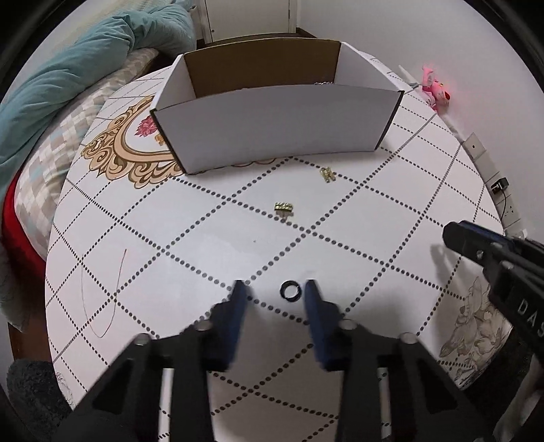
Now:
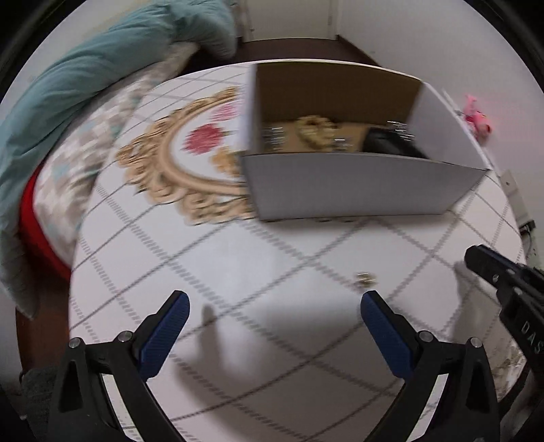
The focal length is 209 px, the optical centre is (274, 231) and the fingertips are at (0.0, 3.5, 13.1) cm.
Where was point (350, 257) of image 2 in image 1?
[267, 192]
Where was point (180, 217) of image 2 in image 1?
[128, 185]
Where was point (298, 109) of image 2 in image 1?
[228, 86]
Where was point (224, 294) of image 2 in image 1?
[156, 239]
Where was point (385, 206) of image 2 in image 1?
[302, 142]
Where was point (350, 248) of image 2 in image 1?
[267, 184]
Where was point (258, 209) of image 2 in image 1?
[181, 163]
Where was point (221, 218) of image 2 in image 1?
[158, 180]
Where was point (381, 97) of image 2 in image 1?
[304, 62]
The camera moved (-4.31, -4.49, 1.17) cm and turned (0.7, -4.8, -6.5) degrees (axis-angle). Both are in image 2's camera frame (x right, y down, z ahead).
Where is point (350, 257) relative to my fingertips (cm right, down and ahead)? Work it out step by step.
Match in image 1: (267, 192)
Lens distortion: small
Without the rotation = (267, 192) rotated by (-0.7, 4.8, 6.5) degrees = (289, 195)
Disparity in y = 195 - 257 = -62 px
Pixels from centre = 195 - 231 = -36 px
Depth = (focal length * move down - pixels from centre * move ahead) / disparity = (209 * (-4.49) - (-36) * 1.17) / (-62) = (-938.41 - (-42.12)) / (-62) = -896.29 / (-62) = 14.5 cm
Right of the camera ~ 5.6 cm
Down from the camera ~ 1.9 cm
Offset = (right, down, depth) - fingertips = (5.6, 1.9, 14.5) - (0.0, 3.5, 13.1) = (5.6, -1.6, 1.4) cm
If I closed now, would that point be between the fingertips? no
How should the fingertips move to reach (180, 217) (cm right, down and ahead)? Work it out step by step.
Match in image 1: (128, 185)
Lens distortion: too large to triangulate
Depth ~ 16.1 cm
Right of the camera ~ -7.7 cm
Down from the camera ~ -1.1 cm
Offset = (right, down, depth) - fingertips = (-7.7, -1.1, 16.1) - (0.0, 3.5, 13.1) = (-7.7, -4.6, 3.0) cm
If I closed now, would that point be between the fingertips? no
